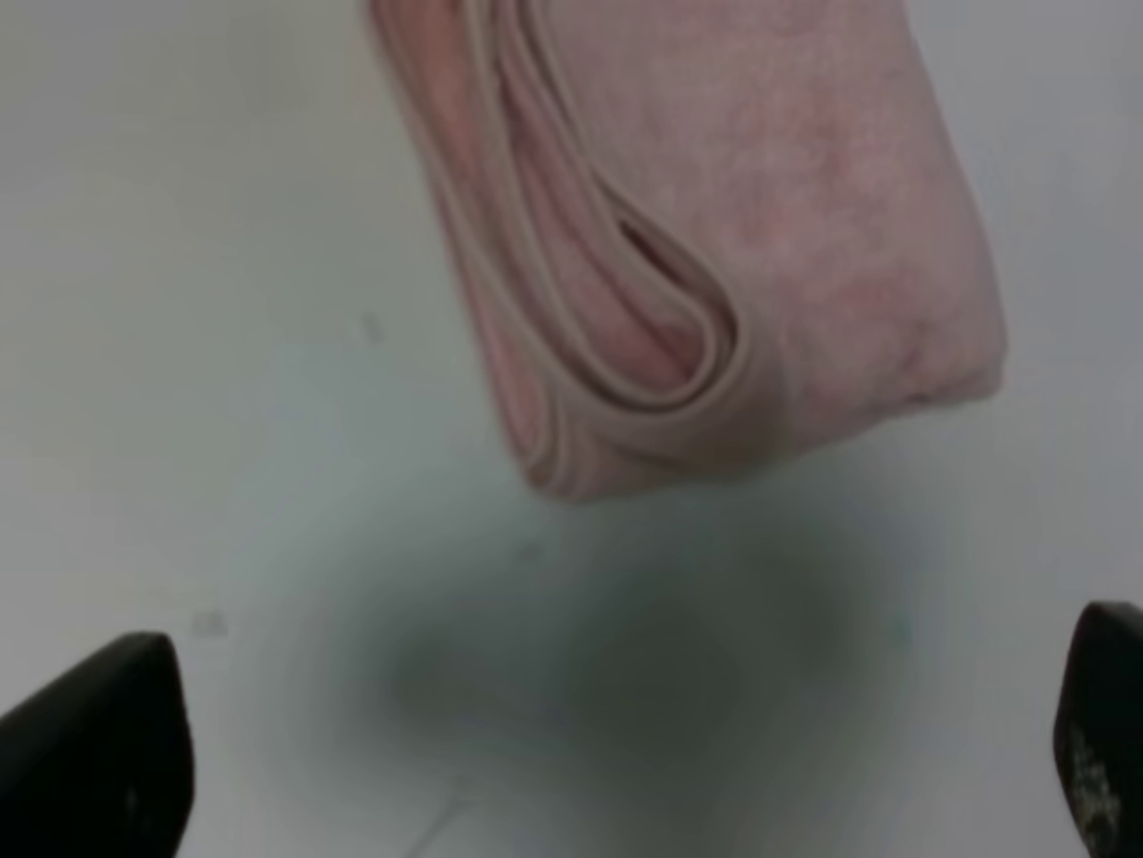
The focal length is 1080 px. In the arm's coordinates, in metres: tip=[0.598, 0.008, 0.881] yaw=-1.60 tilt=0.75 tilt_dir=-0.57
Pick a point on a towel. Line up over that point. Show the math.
Towel: at (715, 215)
Spot straight below the gripper: (309, 692)
Error right in the picture ≈ 0.108 m
Error up in the picture ≈ 0.134 m
Picture right, in the arm's axes = (cos(yaw), sin(yaw)) = (cos(-1.60), sin(-1.60)) = (-0.029, -1.000)
Picture up, in the arm's axes = (-sin(yaw), cos(yaw)) = (1.000, -0.029)
Move = error right * picture right + error up * picture up = 0.108 * (-0.029, -1.000) + 0.134 * (1.000, -0.029) = (0.131, -0.112) m
Goal = tip + move = (0.598, 0.008) + (0.131, -0.112) = (0.729, -0.104) m
Distance to move = sqrt(0.131^2 + (-0.112)^2) = 0.172 m
Lined up already (within 0.02 m)? 0.172 >= 0.02, so no
